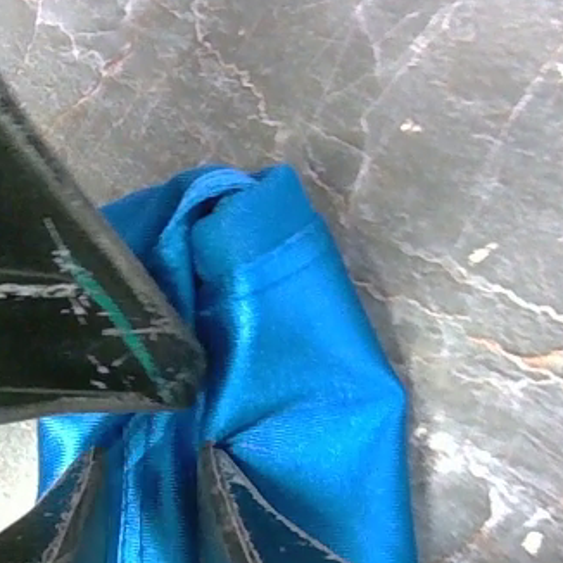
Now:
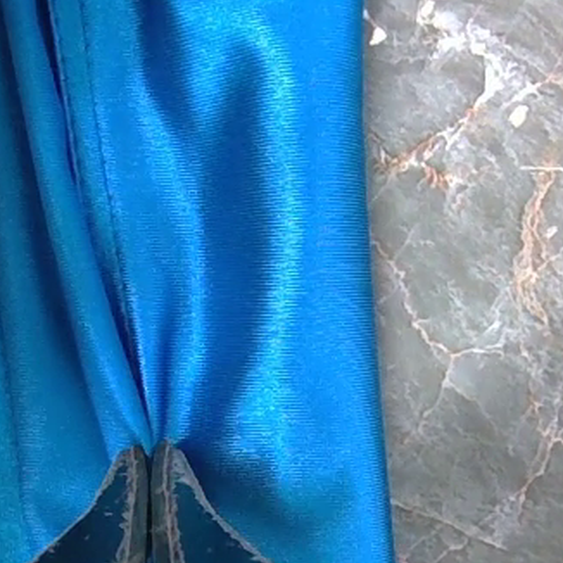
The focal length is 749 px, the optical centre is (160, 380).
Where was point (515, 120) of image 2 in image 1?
[530, 547]
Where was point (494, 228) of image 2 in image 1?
out of view
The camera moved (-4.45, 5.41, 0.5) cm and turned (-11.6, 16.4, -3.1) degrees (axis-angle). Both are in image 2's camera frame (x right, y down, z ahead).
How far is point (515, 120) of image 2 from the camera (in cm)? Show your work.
In image 1: (530, 547)
Lens distortion: small
Without the rotation = (530, 547) rotated by (11.6, -16.4, 3.1) degrees = (280, 396)
Shift in y = 396 − 120 = 276 px
Pixels from centre = 396 − 380 = 16 px
Depth = (focal length × move down − pixels from centre × move ahead) / shift = (749 × 5.41 − 16 × 0.5) / 276 = (4052.09 − 8) / 276 = 4044.09 / 276 = 14.7 cm
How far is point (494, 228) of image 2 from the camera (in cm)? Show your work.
In image 1: out of view, so can't triangulate
Depth by eye ≈ 14.6 cm
